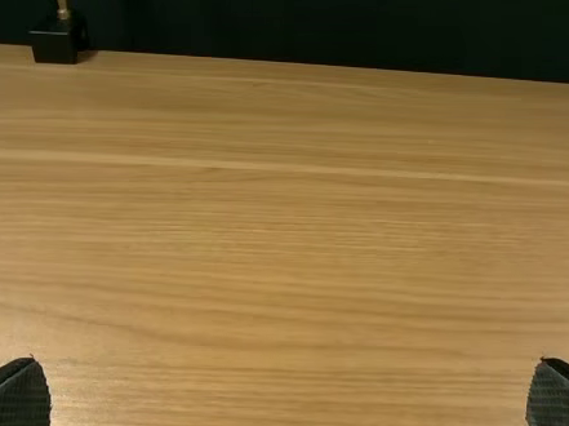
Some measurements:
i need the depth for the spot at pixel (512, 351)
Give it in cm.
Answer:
28.3 centimetres.
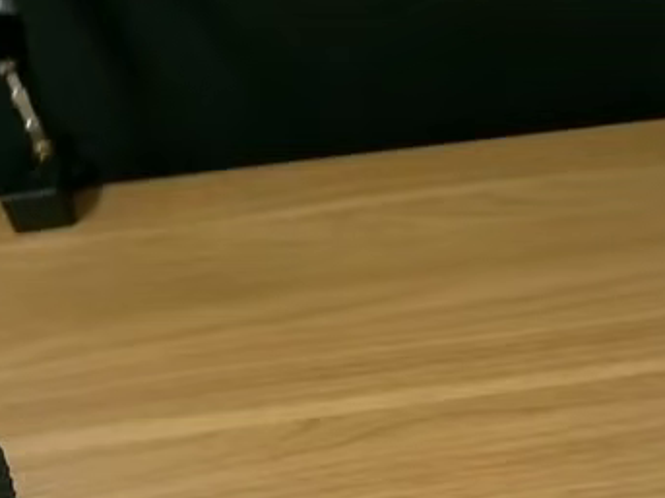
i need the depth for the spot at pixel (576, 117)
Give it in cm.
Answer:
67.3 centimetres.
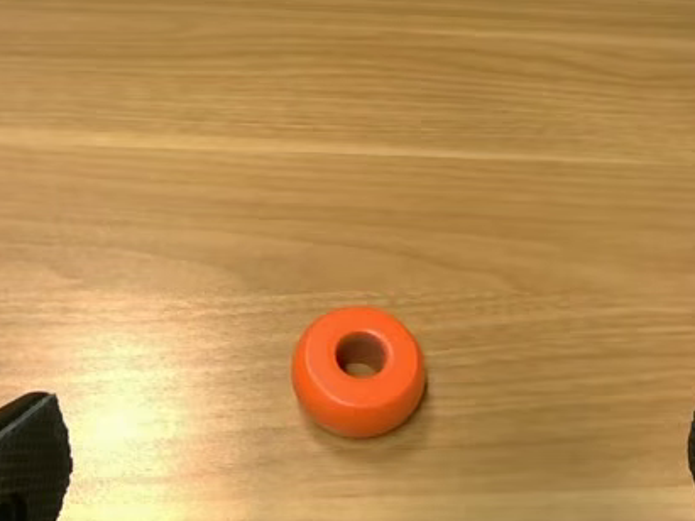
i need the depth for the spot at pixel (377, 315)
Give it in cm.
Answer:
22.4 centimetres.
